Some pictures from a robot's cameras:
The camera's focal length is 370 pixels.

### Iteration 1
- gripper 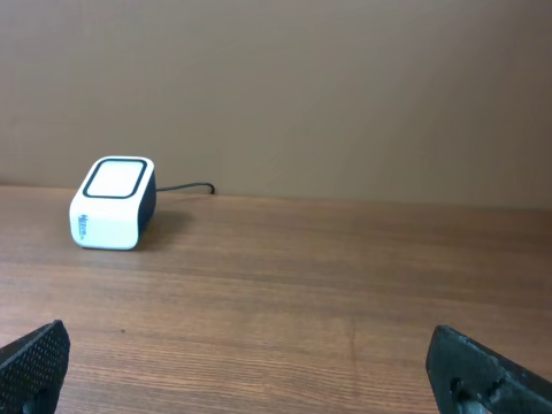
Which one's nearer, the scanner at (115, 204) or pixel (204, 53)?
The scanner at (115, 204).
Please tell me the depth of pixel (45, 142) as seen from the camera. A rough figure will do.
61 cm.
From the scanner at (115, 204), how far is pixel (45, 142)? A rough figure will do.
27 cm.

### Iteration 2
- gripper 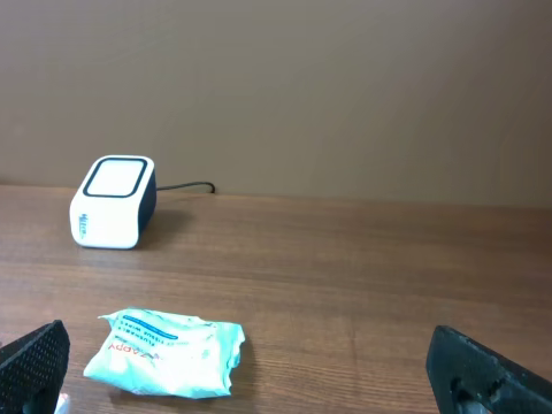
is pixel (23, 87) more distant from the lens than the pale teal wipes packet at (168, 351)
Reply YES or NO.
YES.
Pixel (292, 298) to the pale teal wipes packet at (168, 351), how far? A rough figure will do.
15 cm.
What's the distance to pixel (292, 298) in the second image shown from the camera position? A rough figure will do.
40 cm.
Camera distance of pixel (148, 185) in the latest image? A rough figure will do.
49 cm.
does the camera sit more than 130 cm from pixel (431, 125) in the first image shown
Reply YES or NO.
NO.
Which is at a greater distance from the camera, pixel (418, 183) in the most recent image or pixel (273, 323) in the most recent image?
Pixel (418, 183) in the most recent image.
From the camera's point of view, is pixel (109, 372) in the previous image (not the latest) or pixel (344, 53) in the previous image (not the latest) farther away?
Pixel (344, 53) in the previous image (not the latest).
